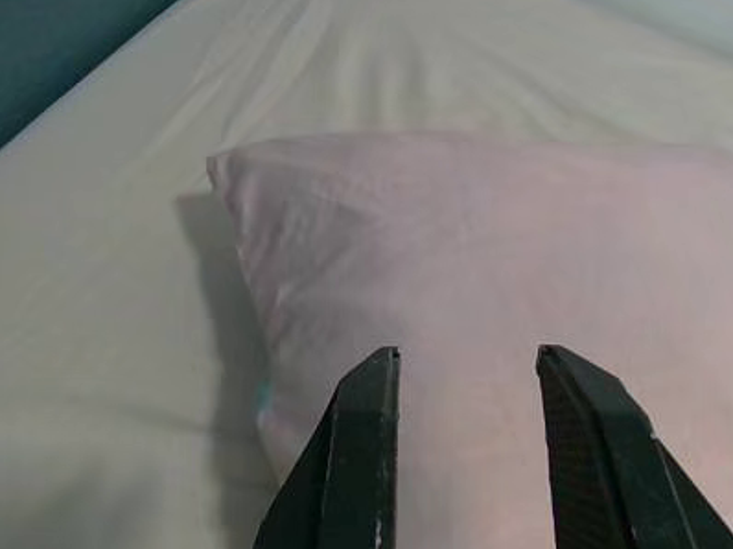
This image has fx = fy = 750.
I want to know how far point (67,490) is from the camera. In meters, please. 0.384 m.
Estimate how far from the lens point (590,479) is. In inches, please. 3.3 in.
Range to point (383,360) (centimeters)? 10.1 cm.
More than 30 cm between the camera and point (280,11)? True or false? True.
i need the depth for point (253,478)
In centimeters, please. 40.1 cm.
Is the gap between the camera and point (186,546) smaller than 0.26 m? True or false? False.
